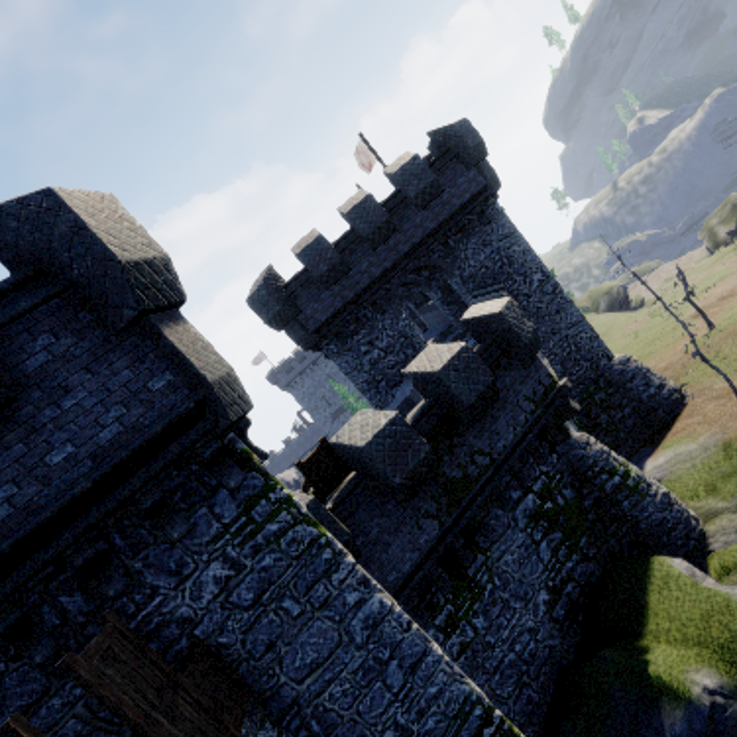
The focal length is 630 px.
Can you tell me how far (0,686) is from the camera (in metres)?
7.74

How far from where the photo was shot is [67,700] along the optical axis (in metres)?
7.92

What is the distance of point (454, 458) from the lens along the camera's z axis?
16555 mm

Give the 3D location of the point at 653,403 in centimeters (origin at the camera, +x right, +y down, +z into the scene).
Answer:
(1273, 162, 2632)

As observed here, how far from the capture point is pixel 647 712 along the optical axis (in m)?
13.3

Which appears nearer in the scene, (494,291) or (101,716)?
(101,716)

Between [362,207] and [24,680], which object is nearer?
[24,680]

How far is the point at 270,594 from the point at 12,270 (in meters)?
5.47

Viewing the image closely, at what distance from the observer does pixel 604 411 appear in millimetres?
27083

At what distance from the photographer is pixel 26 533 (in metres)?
7.87

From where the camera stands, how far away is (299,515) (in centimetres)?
969

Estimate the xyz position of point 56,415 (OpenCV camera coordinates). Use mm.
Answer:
(-3768, 642, 8435)

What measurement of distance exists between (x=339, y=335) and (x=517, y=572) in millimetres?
13664

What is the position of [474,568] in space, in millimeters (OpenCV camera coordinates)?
(2923, 5459, 16349)

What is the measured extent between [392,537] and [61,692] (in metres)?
8.43

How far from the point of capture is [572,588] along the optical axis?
17.4 meters

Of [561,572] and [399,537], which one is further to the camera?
[561,572]

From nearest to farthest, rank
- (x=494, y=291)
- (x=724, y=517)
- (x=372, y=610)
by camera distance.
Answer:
(x=372, y=610)
(x=724, y=517)
(x=494, y=291)

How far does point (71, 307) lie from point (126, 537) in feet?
10.1

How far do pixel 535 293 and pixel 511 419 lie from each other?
11.4 metres

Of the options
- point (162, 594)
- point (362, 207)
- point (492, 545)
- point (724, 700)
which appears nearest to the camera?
point (162, 594)

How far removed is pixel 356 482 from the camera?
15.3 meters

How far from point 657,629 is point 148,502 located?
13.2 metres
